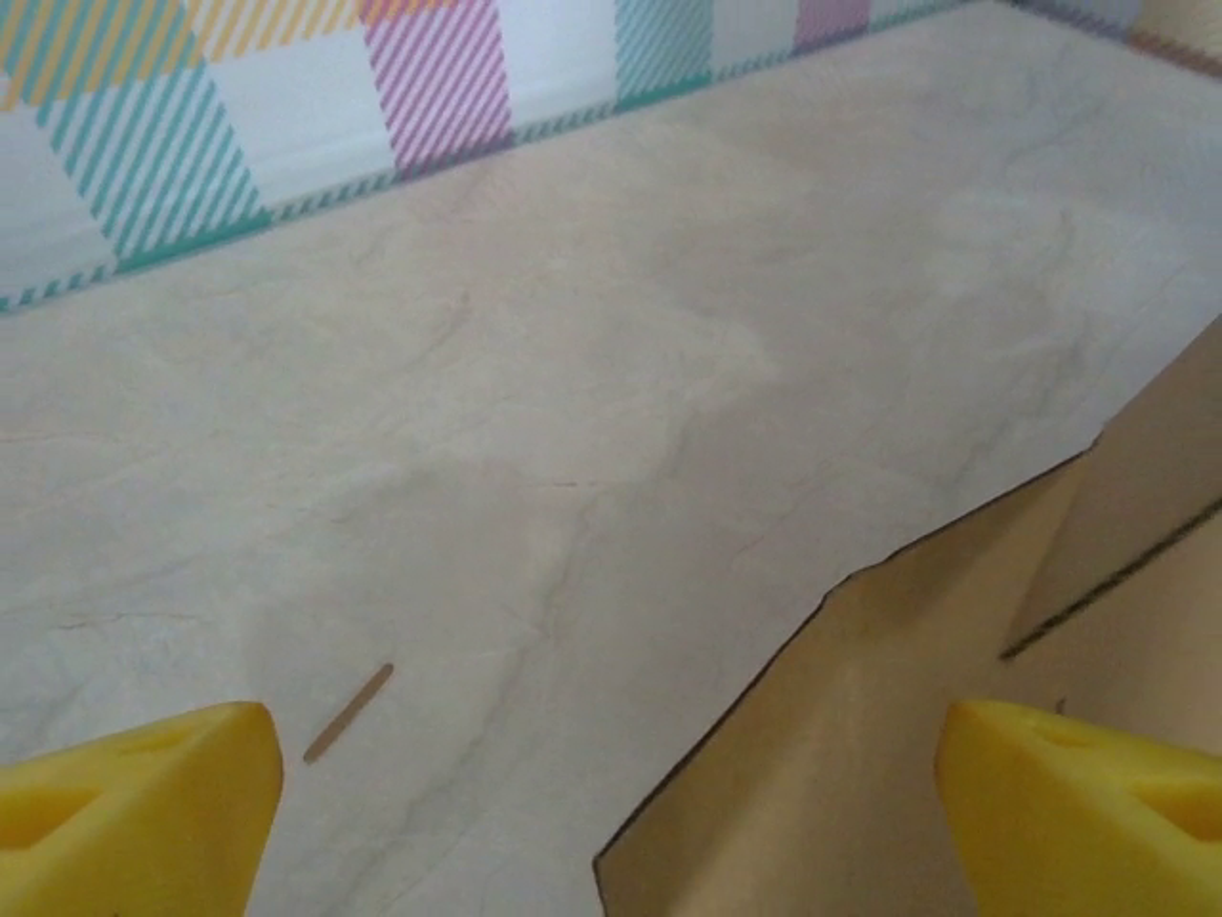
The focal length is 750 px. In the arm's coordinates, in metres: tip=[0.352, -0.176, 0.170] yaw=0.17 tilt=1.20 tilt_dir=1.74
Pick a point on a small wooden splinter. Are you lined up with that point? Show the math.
Small wooden splinter: pixel (384, 673)
Where the gripper would land if lowered vertically: below the image
Offset right in the image ≈ -0.076 m
Offset up in the image ≈ 0.084 m
Image right, in the arm's axes = (cos(yaw), sin(yaw)) = (cos(0.17), sin(0.17)) = (0.986, 0.169)
Image up, in the arm's axes = (-sin(yaw), cos(yaw)) = (-0.169, 0.986)
Move = offset right · image right + offset up · image up = -0.076 · (0.986, 0.169) + 0.084 · (-0.169, 0.986) = (-0.089, 0.070) m
Goal = tip + move = (0.352, -0.176) + (-0.089, 0.070) = (0.263, -0.106) m
Distance to move = √((-0.089)² + 0.070²) = 0.113 m
Lined up (within 0.02 m)? 0.113 ≥ 0.02, so no
